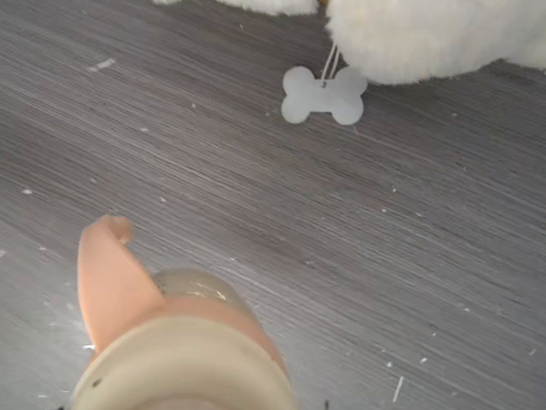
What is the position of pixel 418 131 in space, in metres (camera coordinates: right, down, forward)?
(0.091, -0.044, 0.273)

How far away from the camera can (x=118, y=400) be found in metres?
0.071

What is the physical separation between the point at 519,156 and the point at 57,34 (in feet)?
1.120

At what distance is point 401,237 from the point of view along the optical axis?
271 millimetres

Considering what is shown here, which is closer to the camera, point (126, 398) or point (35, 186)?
point (126, 398)

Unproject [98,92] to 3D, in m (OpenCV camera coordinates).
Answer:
(-0.140, -0.084, 0.278)

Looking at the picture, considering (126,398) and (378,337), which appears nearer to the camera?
(126,398)

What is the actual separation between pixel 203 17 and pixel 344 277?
0.203 m

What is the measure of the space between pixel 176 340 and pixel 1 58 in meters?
0.324

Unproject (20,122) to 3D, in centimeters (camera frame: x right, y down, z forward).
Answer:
(-21.2, -6.5, 27.9)

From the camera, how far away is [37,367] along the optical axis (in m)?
0.274

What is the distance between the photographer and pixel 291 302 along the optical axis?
0.890ft

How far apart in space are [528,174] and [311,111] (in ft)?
0.449

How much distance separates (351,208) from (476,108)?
0.313 ft

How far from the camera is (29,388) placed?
27.3cm

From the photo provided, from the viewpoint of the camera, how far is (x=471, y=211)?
0.889ft

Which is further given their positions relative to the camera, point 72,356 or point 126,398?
point 72,356

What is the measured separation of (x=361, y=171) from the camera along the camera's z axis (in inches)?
10.75

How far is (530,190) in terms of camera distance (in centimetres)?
27.1

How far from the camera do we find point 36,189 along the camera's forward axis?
10.91 inches

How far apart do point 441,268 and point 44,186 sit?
300 mm
